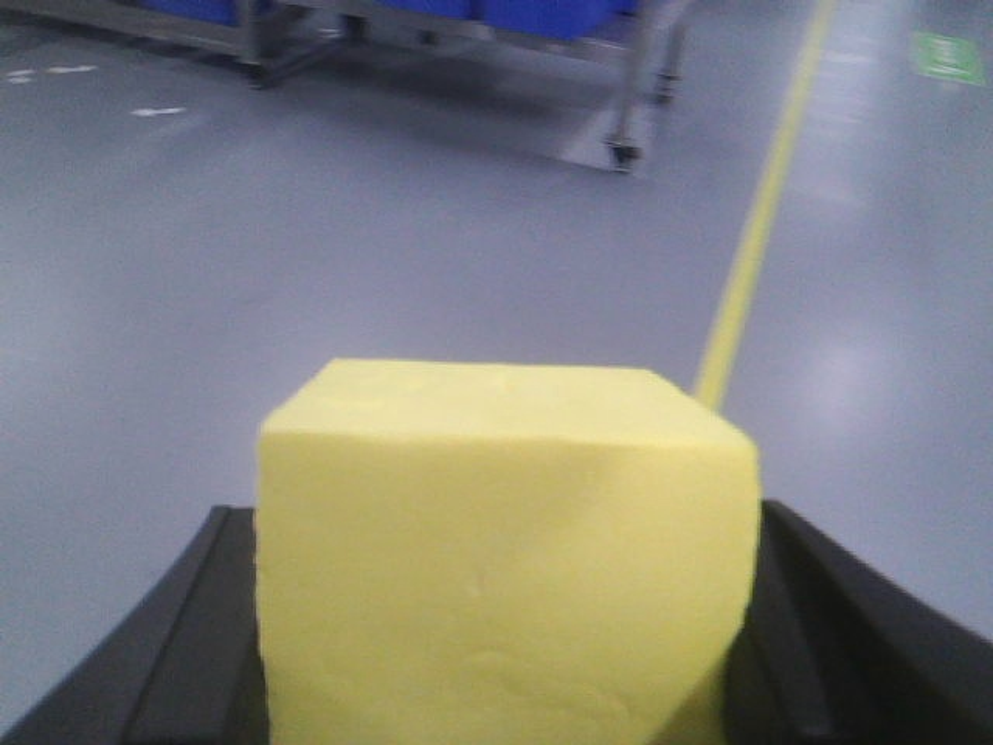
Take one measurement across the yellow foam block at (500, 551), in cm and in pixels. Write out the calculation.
Real size: about 5.8 cm
Opposite edges: (256, 551), (756, 551)
Size in the image = 756 - 256 = 500 px
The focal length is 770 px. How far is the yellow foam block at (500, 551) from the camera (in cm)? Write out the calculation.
Depth = focal length * real size / size in the image = 770 * 5.8 / 500 = 8.9 cm
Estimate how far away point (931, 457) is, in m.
1.515
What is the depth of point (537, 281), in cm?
193.8
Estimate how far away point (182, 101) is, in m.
2.662
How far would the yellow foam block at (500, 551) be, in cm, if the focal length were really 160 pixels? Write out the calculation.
Depth = focal length * real size / size in the image = 160 * 5.8 / 500 = 1.9 cm
